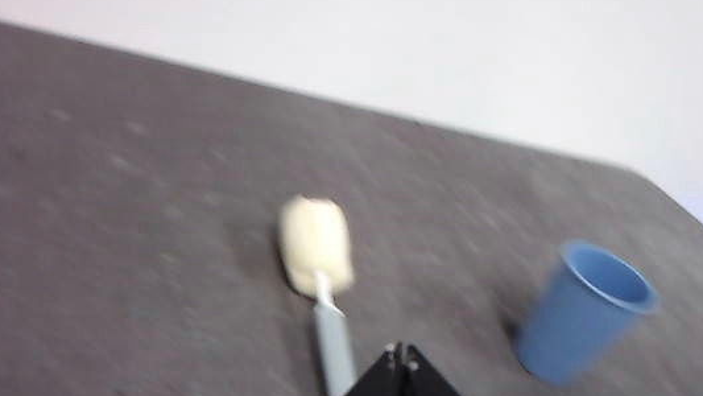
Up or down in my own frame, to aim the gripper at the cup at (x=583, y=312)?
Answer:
down
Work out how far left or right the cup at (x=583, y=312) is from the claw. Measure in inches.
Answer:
right 5.6 inches
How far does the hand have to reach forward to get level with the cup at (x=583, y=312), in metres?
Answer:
roughly 0.307 metres
